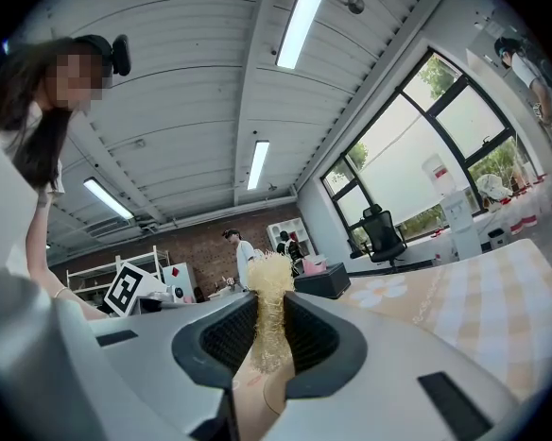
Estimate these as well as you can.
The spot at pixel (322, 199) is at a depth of 3.559 m.
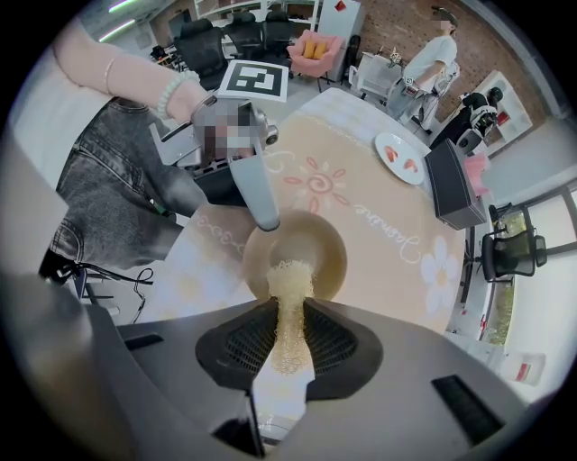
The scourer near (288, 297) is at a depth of 0.104 m.
